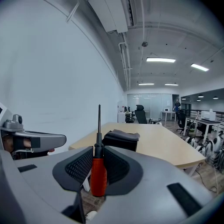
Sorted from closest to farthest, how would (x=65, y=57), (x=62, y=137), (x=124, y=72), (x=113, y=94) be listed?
(x=62, y=137), (x=65, y=57), (x=113, y=94), (x=124, y=72)

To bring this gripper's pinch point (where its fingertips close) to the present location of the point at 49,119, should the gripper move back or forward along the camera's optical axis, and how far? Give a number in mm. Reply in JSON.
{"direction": "forward", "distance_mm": 213}

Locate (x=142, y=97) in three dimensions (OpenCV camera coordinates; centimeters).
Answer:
(203.0, -95.8, 424.1)

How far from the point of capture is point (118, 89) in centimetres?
255.9

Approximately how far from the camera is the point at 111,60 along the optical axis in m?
1.87

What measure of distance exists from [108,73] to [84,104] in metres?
1.21

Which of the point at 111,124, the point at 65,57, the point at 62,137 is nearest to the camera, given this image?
the point at 62,137

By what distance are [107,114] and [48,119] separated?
3.798 ft

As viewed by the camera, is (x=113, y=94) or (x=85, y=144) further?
(x=113, y=94)

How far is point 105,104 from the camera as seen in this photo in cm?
132.9

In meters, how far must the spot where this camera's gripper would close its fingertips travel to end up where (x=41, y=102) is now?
0.45

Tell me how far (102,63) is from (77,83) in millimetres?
936

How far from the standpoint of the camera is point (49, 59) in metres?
0.27

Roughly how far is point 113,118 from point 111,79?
1.08m

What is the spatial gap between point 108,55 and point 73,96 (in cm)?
181.6

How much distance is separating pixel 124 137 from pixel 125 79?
331.3cm

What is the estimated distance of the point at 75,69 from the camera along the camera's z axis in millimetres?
529

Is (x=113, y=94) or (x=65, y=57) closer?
(x=65, y=57)

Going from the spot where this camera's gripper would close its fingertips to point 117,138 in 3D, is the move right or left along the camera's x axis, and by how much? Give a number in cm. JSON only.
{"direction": "right", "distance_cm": 6.5}

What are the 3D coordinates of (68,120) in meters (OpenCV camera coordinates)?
(-0.360, 0.077, 0.474)

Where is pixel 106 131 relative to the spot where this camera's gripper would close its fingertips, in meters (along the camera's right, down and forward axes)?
(-0.042, 0.196, 0.718)

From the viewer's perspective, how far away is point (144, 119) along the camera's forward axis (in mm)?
1777

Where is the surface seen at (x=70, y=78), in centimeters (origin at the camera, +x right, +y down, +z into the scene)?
(-36.0, -30.4, 47.9)

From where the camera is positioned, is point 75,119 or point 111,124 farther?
point 111,124

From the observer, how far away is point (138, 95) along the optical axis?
4.29m

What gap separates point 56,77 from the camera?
1.156ft

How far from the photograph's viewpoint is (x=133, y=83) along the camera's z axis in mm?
4312
